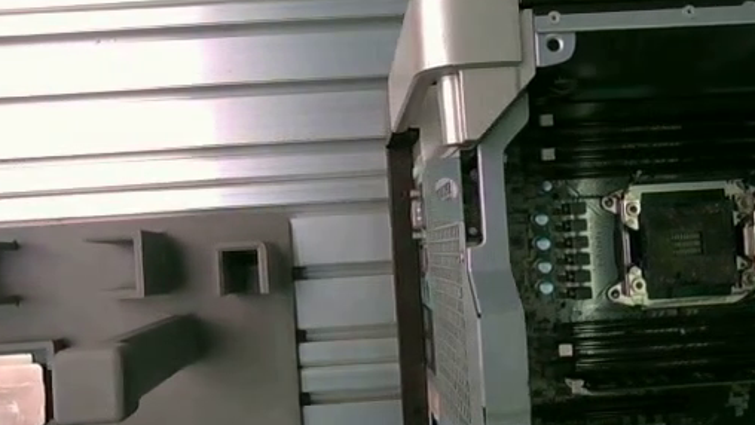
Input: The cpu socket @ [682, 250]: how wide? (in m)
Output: About 0.082 m, judging by the image.
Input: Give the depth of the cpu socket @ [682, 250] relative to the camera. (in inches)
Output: Estimated at 14.1 in.
